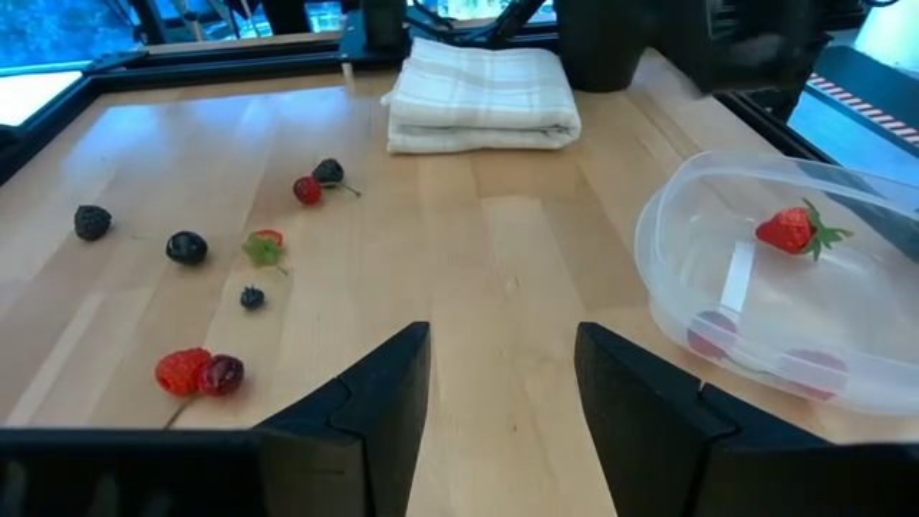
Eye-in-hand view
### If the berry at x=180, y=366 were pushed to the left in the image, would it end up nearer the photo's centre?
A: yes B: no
B

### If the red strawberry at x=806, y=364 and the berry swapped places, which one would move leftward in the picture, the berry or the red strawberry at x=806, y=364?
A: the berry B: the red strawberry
B

